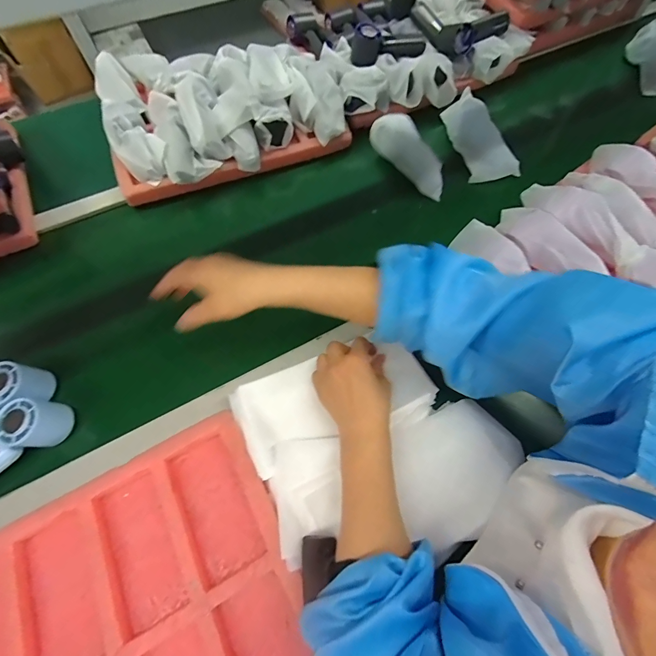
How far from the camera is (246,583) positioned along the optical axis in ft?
1.179

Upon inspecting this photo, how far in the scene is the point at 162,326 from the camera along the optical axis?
27.77 inches

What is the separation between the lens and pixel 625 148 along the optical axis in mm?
576

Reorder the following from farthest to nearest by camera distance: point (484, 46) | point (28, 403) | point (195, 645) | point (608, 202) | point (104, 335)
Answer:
point (484, 46) > point (104, 335) > point (608, 202) > point (28, 403) > point (195, 645)

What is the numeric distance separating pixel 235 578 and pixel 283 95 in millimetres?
737

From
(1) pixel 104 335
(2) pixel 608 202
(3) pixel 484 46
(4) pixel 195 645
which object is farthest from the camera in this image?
(3) pixel 484 46

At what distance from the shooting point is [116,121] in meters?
0.598

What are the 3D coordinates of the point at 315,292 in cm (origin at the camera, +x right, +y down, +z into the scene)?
(-1.3, -3.7, 36.0)

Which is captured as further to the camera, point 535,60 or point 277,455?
point 535,60

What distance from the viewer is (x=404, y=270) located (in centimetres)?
33.8

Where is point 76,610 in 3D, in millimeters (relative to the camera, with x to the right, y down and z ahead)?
(-255, 287, 365)

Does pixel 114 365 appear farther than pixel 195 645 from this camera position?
Yes

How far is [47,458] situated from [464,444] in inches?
20.57

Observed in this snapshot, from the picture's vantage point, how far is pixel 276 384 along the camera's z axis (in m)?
0.449

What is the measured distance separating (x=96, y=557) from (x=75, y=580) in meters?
0.030

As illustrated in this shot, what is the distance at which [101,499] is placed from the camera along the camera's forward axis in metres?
0.396

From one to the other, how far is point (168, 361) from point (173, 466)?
1.170 feet

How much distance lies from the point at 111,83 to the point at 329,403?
2.411 ft

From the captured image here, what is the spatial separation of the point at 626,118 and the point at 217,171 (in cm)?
102.3

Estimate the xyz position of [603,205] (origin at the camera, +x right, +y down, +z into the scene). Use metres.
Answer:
(0.405, -0.180, 0.509)

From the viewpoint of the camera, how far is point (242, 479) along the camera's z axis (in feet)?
1.297

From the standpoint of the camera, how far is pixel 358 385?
382mm

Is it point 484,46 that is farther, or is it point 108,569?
point 484,46
